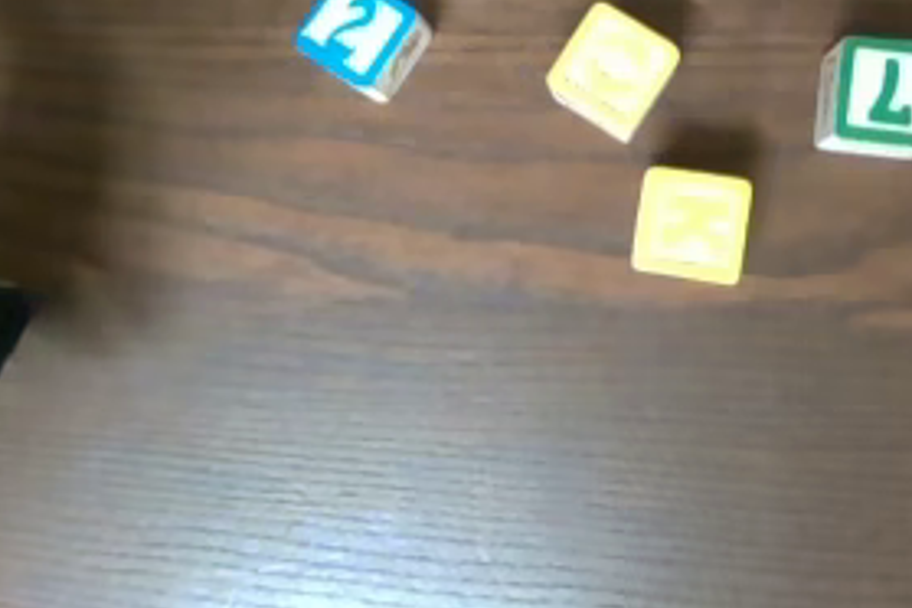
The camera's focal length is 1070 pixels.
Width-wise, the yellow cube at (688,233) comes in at 3.1 centimeters.
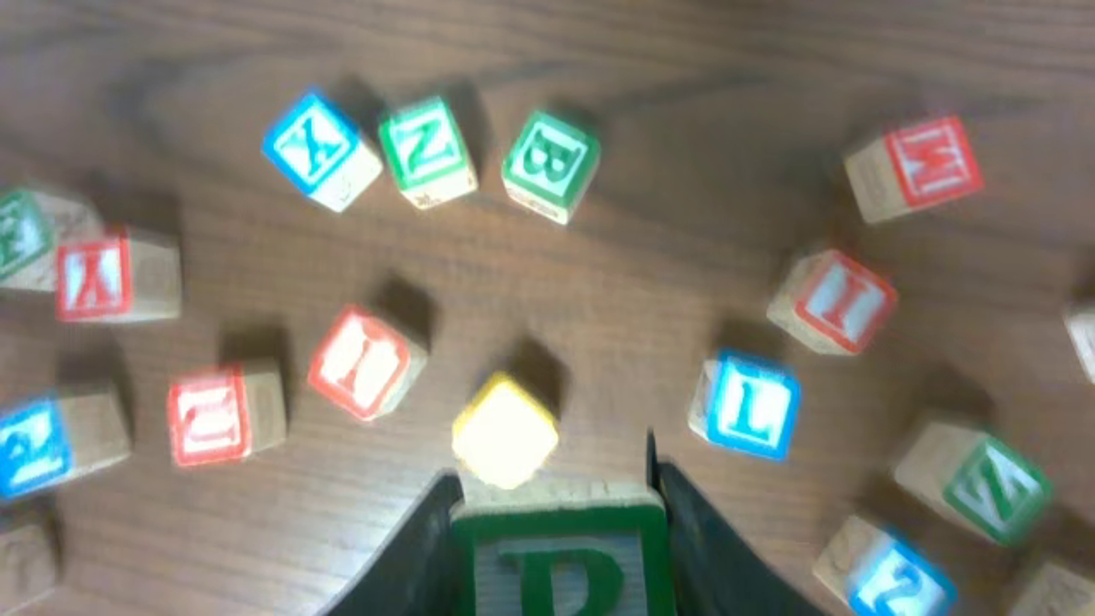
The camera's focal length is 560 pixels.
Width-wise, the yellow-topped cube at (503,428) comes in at 3.5 centimeters.
